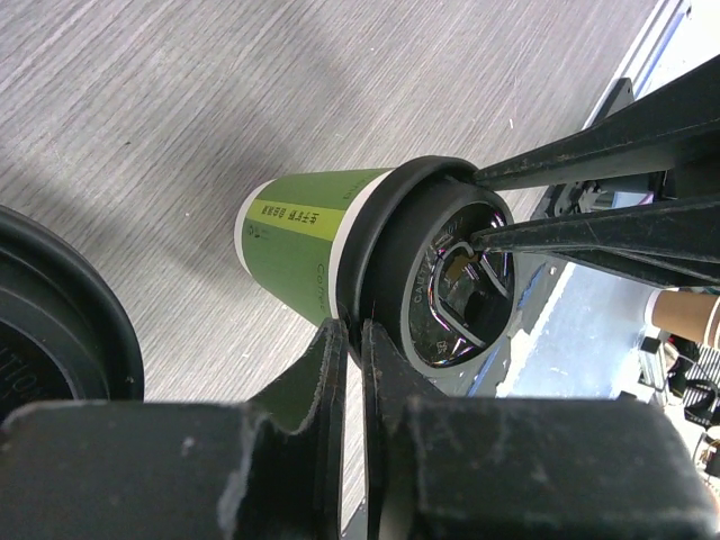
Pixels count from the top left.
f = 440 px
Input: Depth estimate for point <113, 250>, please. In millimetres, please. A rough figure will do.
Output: 192 mm.
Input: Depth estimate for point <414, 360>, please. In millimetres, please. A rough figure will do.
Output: 146 mm.
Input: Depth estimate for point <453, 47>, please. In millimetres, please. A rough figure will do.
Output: 306 mm.
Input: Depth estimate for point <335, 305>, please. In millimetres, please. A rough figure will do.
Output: 150 mm.
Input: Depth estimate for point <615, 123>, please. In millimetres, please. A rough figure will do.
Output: 128 mm.
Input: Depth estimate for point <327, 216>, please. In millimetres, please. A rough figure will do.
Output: 157 mm.
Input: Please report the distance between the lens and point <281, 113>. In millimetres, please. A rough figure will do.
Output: 231 mm.
